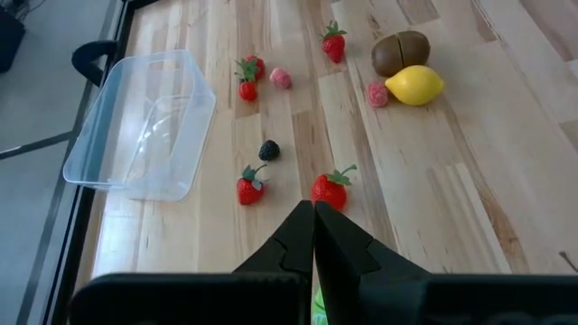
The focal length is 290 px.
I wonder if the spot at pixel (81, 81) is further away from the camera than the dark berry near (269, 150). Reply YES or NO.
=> YES
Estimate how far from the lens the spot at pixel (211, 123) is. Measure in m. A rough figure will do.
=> 0.42 meters
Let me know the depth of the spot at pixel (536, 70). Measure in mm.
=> 310 millimeters
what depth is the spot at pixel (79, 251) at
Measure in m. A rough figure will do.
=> 0.38 meters
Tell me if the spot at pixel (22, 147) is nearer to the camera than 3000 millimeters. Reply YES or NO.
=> YES
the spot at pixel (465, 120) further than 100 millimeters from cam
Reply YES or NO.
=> YES
